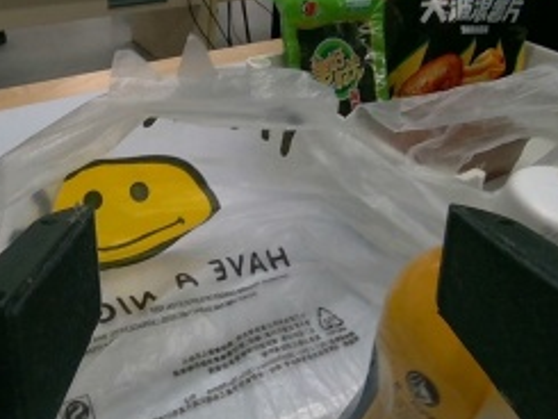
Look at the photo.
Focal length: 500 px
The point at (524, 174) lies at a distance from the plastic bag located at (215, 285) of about 20 cm.
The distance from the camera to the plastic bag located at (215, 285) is 30 cm.
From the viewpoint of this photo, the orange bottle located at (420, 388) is 14 cm away.
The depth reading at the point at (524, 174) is 13 cm.
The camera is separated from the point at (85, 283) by 9 cm.
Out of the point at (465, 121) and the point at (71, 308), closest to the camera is the point at (71, 308).
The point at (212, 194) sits 31 cm from the camera.
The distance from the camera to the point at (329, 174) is 26 cm.
